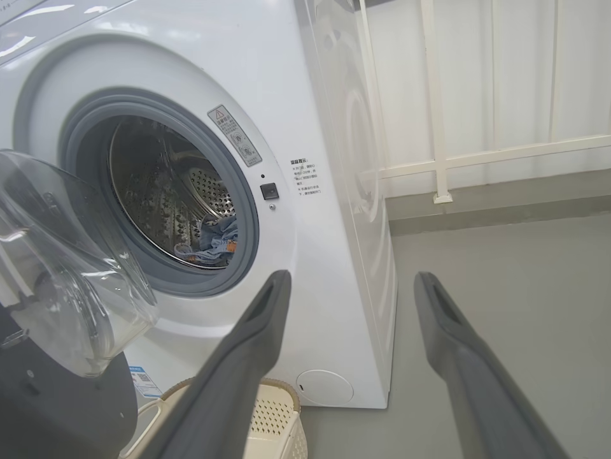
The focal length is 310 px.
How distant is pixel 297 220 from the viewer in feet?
1.423

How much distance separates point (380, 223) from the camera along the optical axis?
71.3 cm

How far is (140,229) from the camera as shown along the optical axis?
0.668m

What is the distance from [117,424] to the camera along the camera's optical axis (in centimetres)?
30.9

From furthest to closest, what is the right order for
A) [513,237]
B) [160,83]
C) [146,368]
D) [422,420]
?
[513,237] → [146,368] → [422,420] → [160,83]

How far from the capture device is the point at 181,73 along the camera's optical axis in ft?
1.358

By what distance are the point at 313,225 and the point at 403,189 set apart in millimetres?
1062

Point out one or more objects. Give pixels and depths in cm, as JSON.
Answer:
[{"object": "white railing", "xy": [508, 152], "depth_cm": 115.7}]

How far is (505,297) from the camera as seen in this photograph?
76.9cm

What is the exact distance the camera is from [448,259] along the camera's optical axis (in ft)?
3.292

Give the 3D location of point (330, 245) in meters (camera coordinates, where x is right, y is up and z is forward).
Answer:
(0.034, -0.023, 0.436)

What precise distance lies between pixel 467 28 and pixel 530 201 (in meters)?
0.655

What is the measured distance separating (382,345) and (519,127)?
108.6 cm

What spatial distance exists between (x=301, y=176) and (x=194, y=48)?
0.599ft

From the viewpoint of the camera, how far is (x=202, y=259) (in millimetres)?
669

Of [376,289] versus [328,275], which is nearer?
[328,275]

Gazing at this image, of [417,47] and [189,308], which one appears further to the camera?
[417,47]

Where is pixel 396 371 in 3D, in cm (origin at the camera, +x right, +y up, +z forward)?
(20.2, -31.8, 65.7)
